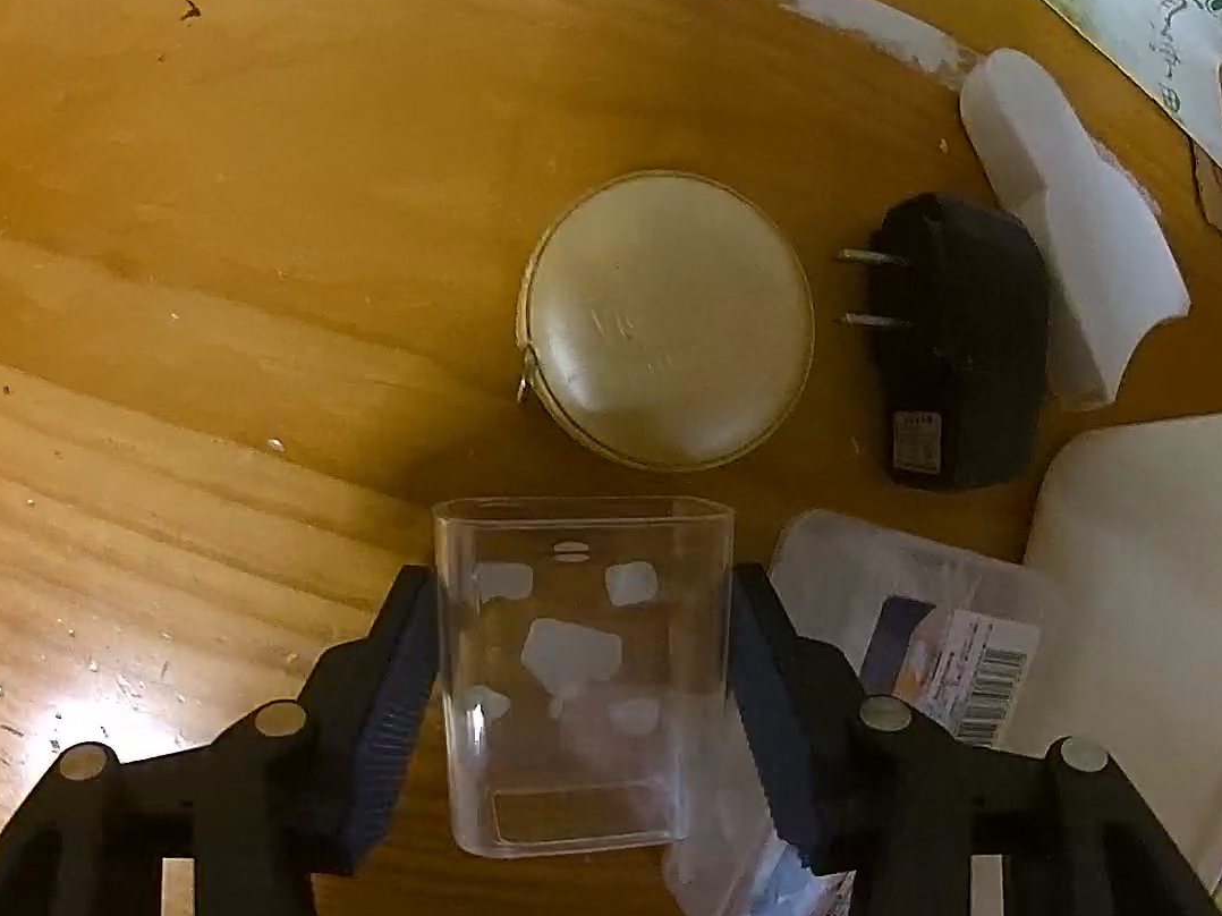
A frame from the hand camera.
Question: How far should the jaws open to grab the round beige pouch in centimeters?
Answer: 5.3 centimeters

Question: Distance of the round beige pouch from the lens in centimeters?
Answer: 11.6 centimeters

Question: Next, the distance between the counter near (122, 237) and the tabletop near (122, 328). [centimeters]
Answer: 1.8 centimeters

